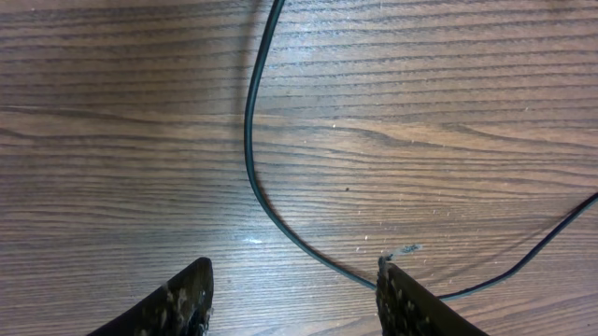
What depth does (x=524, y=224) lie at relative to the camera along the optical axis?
245 millimetres

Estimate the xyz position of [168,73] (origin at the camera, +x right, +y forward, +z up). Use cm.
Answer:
(-6.6, 15.2, 4.8)

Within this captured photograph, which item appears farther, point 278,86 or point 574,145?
point 574,145

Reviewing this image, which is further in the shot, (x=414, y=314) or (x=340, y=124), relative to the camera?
(x=340, y=124)

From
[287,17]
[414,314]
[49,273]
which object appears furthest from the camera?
[49,273]

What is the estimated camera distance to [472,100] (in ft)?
0.631

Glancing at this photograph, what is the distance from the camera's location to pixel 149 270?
192 mm

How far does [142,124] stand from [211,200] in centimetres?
5.7

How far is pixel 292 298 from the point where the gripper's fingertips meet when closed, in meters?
0.144

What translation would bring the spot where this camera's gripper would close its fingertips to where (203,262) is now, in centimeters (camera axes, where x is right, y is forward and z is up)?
(-2.7, -0.7, 0.6)

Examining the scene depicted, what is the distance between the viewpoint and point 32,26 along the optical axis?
0.134 metres

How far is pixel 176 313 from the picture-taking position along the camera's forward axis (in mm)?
67

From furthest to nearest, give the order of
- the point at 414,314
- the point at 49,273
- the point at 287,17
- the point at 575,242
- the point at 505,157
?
the point at 575,242, the point at 505,157, the point at 49,273, the point at 287,17, the point at 414,314

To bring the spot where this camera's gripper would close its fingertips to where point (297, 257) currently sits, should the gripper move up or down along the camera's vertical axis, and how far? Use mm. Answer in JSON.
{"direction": "down", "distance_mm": 28}

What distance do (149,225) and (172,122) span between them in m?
0.065

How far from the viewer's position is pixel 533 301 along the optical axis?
0.946 feet

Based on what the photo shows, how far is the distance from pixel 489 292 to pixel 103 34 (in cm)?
34.0

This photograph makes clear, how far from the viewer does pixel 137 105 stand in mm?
155

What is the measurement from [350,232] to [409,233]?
47 mm

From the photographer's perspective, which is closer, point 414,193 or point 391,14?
point 391,14

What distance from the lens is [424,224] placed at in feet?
0.734

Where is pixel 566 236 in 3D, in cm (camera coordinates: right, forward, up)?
(23.3, 26.2, -5.9)

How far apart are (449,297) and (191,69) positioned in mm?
267

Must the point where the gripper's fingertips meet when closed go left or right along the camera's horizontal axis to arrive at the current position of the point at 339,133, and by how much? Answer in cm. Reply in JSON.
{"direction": "right", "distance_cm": 2.5}

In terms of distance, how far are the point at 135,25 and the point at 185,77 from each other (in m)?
0.031

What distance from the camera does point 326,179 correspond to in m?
0.193

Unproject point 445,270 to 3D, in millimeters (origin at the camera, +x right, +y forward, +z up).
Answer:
(119, 247, -83)
